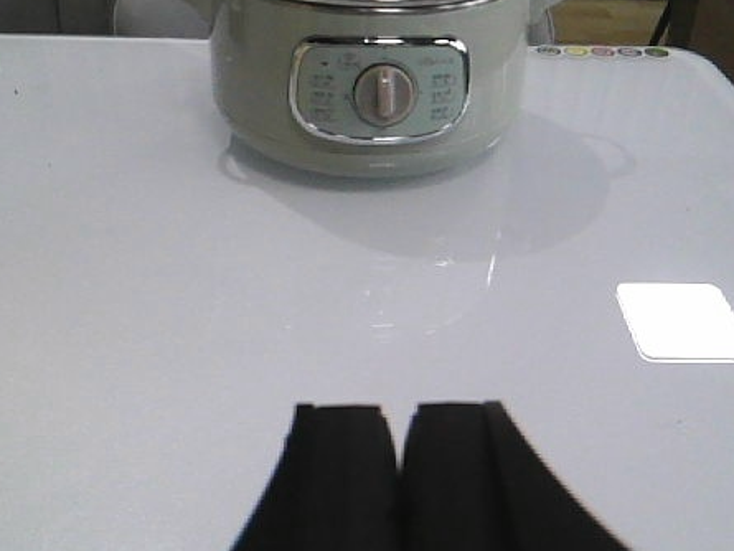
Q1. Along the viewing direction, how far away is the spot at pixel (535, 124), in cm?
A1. 69.2 cm

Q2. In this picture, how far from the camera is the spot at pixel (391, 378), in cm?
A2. 43.9 cm

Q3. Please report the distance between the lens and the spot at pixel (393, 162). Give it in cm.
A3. 57.0 cm

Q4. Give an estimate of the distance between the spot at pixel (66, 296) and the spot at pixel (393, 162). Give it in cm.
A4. 23.1 cm

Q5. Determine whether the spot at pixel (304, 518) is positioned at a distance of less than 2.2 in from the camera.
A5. no

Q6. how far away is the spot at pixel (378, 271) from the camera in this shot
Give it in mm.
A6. 519 mm

